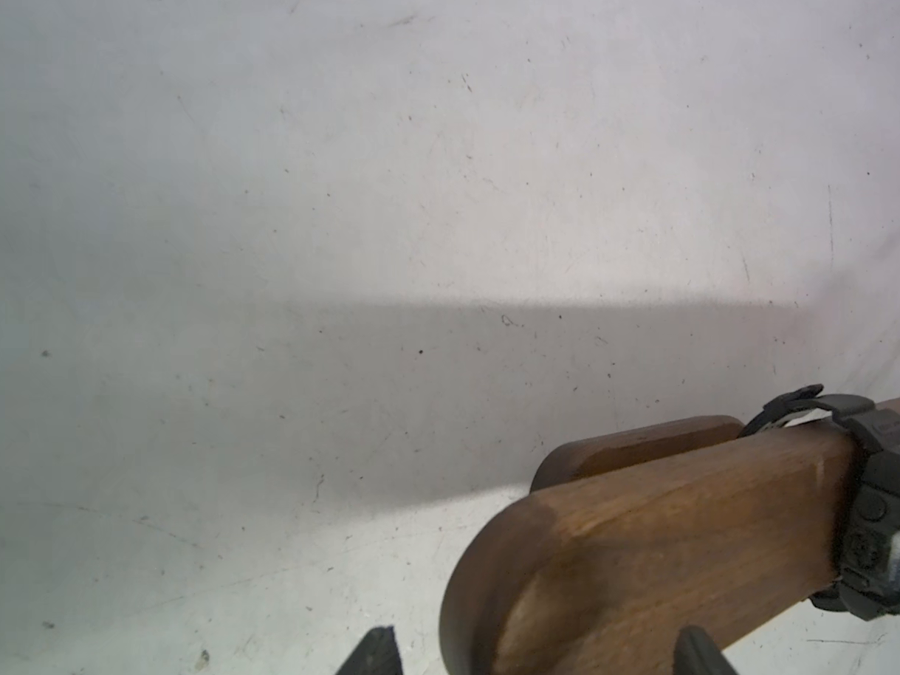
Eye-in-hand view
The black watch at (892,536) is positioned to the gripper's right.
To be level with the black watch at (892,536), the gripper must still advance 5 centimeters.
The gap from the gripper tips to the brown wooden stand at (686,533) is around 5 centimeters.
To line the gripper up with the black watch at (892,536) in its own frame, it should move 11 centimeters right and 2 centimeters down.
